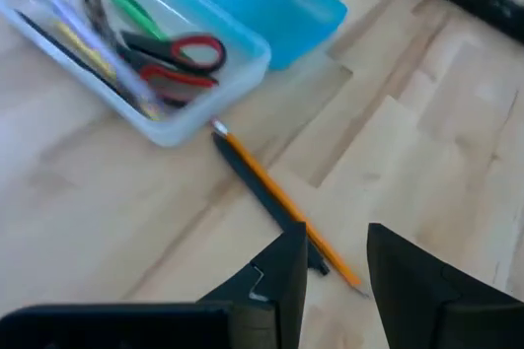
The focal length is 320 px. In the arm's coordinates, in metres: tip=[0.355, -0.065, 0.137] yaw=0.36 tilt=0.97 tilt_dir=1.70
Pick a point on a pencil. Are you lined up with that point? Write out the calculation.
Pencil: at (275, 189)
Where the gripper would land if it went straight down: (260, 311)
Gap right in the image ≈ 0.003 m
Gap up in the image ≈ 0.094 m
Image right, in the arm's axes = (cos(yaw), sin(yaw)) = (cos(0.36), sin(0.36)) = (0.936, 0.352)
Image up, in the arm's axes = (-sin(yaw), cos(yaw)) = (-0.352, 0.936)
Move = gap right × image right + gap up × image up = 0.003 × (0.936, 0.352) + 0.094 × (-0.352, 0.936) = (-0.030, 0.089) m
Target = tip + move = (0.355, -0.065) + (-0.030, 0.089) = (0.325, 0.024) m
Distance to move = √((-0.030)² + 0.089²) = 0.094 m
Lined up (within 0.02 m)? 0.094 ≥ 0.02, so no
